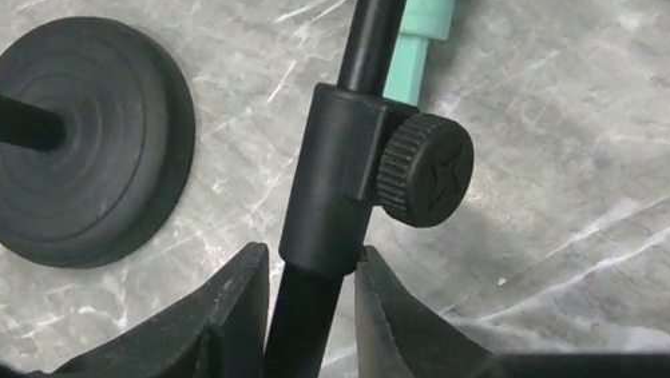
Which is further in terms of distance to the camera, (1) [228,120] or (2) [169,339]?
(1) [228,120]

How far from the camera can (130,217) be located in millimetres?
230

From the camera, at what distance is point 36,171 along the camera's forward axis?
238 millimetres

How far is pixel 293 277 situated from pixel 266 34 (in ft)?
0.460

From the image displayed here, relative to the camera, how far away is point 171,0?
0.829ft

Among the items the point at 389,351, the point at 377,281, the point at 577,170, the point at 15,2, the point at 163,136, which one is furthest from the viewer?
the point at 15,2

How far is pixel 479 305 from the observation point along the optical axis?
203 millimetres

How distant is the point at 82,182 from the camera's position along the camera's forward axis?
233mm

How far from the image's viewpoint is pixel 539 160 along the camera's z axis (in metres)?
0.203

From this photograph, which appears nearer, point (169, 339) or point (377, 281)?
point (169, 339)

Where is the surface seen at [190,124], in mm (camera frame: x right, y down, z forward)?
(-60, -27, 239)

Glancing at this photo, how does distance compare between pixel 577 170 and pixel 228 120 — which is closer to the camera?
pixel 577 170

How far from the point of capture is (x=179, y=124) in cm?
23.5

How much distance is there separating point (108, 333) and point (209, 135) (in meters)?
0.093

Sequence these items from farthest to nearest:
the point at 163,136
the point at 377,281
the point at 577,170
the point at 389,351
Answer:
the point at 163,136
the point at 577,170
the point at 377,281
the point at 389,351

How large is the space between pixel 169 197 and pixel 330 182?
0.438 ft

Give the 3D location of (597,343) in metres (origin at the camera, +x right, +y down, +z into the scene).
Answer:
(0.086, 0.051, 0.192)

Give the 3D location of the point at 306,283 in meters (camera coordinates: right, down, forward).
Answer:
(-0.006, 0.021, 0.126)

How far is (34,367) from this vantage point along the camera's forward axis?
0.819 ft

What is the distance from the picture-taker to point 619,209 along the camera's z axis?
0.195m

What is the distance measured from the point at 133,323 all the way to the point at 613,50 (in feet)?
0.694

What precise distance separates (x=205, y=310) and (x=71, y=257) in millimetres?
164

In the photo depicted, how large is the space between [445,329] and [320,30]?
0.167m
